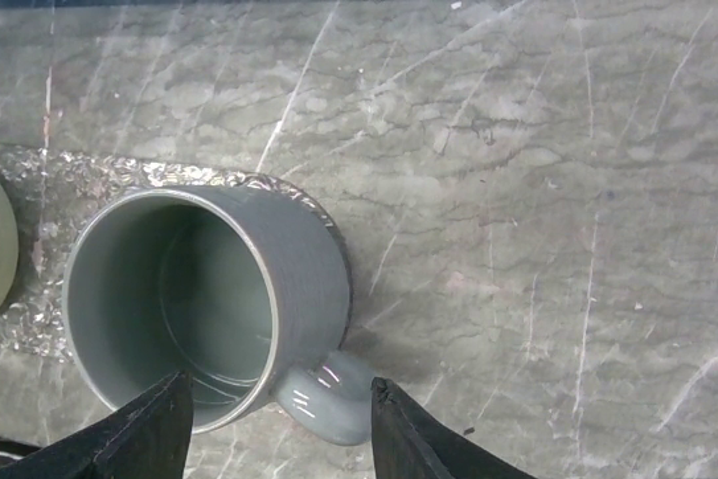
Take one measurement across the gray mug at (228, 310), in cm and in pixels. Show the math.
Real size ≈ 12.0 cm
Opposite edges: (64, 296), (347, 321)
Size in pixels = √((347 − 64)² + (321 − 296)²) = 284 px
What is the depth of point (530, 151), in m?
0.25
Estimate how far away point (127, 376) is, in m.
0.24
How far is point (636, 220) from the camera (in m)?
0.24
